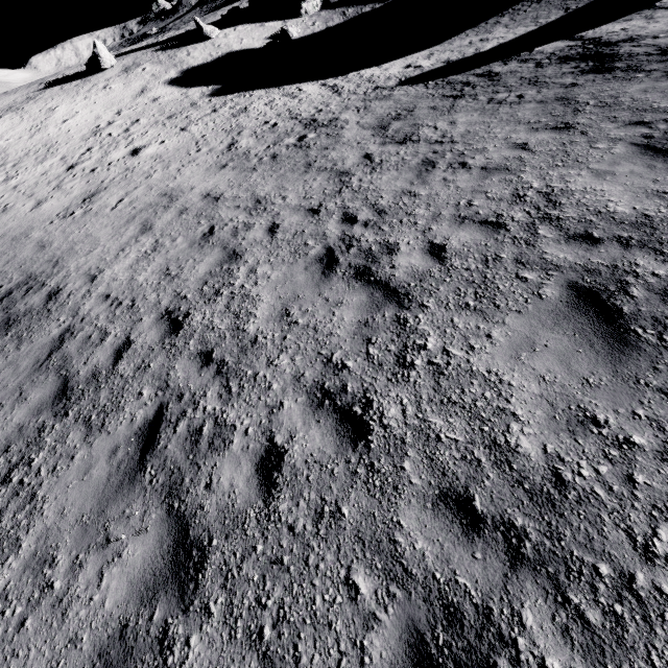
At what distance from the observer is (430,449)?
3295 millimetres

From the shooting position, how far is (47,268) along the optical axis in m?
9.55

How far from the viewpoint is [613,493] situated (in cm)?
264

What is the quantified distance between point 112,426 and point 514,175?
8.23 metres

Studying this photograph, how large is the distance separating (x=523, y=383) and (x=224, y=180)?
1133 cm

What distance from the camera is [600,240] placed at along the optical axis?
4.54 meters

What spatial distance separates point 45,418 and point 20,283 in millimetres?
6313

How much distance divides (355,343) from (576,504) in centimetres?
281

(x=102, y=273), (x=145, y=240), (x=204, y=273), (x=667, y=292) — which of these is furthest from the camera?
(x=145, y=240)

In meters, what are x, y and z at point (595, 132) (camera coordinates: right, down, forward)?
(5.34, -4.12, 6.82)

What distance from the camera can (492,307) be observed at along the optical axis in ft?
14.2

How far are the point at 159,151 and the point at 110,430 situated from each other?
616 inches

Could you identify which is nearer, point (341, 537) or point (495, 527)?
point (495, 527)

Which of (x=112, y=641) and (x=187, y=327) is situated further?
(x=187, y=327)

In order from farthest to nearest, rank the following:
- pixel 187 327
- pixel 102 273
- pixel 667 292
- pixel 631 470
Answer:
pixel 102 273 > pixel 187 327 > pixel 667 292 > pixel 631 470

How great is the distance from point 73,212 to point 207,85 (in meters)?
17.8

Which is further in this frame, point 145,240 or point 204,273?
point 145,240

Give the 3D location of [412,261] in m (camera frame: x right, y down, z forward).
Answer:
(1.30, -1.20, 5.52)

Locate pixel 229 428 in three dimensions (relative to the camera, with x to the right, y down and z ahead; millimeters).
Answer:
(-1336, 1203, 4254)

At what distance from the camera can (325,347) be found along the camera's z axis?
473 centimetres

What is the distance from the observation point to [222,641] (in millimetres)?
2785

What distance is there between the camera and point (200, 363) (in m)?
5.24

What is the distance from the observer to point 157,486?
157 inches
